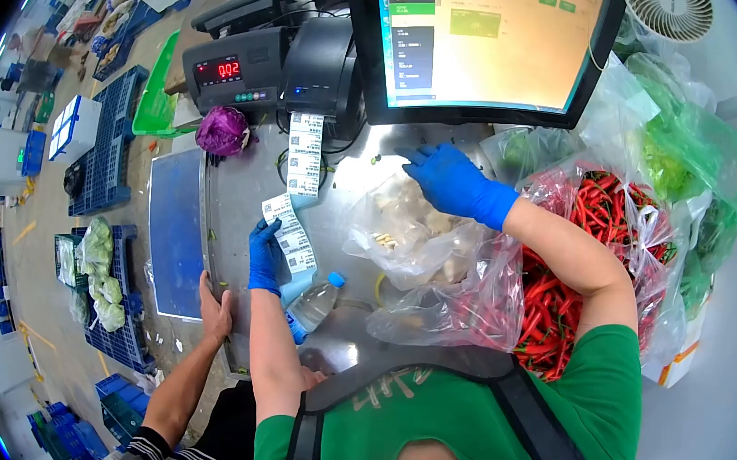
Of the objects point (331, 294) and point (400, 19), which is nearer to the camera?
point (400, 19)

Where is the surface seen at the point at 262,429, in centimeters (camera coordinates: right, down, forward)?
(-13.5, 24.6, 26.4)

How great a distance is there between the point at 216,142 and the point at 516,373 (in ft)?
2.028

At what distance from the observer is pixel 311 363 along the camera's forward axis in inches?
22.56

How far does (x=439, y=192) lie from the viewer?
35.8cm

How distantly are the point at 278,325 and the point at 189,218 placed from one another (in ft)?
2.094

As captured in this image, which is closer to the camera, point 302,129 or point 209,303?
point 302,129

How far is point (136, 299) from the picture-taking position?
1.406m

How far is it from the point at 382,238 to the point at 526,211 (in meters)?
0.214

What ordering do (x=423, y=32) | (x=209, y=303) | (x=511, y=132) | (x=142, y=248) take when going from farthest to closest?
1. (x=142, y=248)
2. (x=209, y=303)
3. (x=511, y=132)
4. (x=423, y=32)

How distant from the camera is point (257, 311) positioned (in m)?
0.439

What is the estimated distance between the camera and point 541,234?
0.288m

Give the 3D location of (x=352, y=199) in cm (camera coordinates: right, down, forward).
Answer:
(-3.2, -6.0, 54.3)

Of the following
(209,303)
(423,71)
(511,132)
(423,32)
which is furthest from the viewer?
(209,303)

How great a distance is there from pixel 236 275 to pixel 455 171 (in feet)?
1.641

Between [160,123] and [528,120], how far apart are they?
5.833ft

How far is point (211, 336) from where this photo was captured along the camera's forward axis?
0.505 m

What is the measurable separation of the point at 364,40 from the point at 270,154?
331 millimetres

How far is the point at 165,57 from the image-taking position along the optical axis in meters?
1.134

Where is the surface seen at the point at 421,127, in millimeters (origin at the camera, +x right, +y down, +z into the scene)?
(105, -207, 533)

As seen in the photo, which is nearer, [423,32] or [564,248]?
[564,248]

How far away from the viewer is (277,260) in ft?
1.754

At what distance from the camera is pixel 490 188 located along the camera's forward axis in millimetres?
322
